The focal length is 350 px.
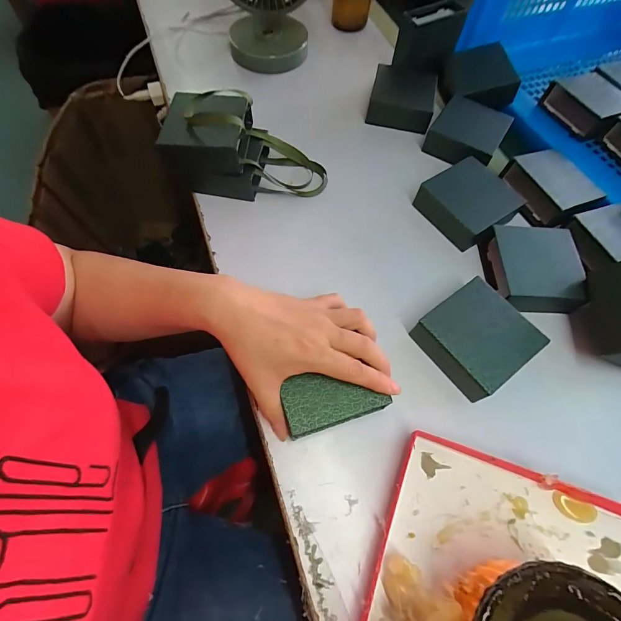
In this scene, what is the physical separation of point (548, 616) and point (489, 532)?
3.05 inches

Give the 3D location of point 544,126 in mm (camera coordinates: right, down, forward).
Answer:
(360, -283, 536)

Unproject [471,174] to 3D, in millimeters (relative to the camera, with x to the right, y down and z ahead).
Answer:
(200, -170, 433)

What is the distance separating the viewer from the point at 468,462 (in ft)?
1.01

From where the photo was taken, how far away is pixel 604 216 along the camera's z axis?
0.41 m

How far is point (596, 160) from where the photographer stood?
19.17 inches

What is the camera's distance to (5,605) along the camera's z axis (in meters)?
0.17

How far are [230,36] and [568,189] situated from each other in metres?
0.54

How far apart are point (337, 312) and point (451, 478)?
0.578 feet

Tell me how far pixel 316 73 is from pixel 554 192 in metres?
0.41

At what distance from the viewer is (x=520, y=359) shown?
32.7 cm

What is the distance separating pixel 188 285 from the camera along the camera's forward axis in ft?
1.01

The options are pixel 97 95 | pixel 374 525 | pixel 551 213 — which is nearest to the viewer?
pixel 374 525

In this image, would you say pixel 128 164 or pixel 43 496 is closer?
pixel 43 496

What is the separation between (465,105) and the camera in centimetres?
48.4

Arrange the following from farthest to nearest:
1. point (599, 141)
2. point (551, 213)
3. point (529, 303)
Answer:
point (599, 141) > point (551, 213) > point (529, 303)

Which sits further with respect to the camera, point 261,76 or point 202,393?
point 261,76

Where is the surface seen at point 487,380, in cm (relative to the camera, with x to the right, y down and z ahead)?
(16.0, 6.3, 31.5)

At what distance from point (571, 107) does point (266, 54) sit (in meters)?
0.46

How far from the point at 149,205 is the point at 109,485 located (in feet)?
3.44

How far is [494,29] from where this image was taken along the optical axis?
570mm

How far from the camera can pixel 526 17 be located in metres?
0.57
